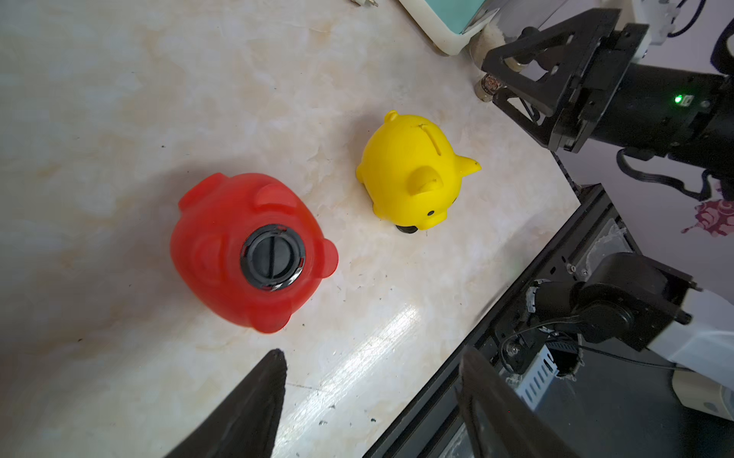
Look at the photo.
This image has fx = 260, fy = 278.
Question: Which of the red piggy bank or the black round plug would leave less free room in a box after being packed?
Answer: The red piggy bank

Question: Scanning the photo from its left edge to its right, does the centre come after or before the red piggy bank?
Answer: After

Question: To look directly at the red piggy bank, should a person facing the camera head-on turn right or left?
Answer: Right

Question: Centered and lined up on top of the red piggy bank, would the black round plug extend past both ends of it?
Answer: No

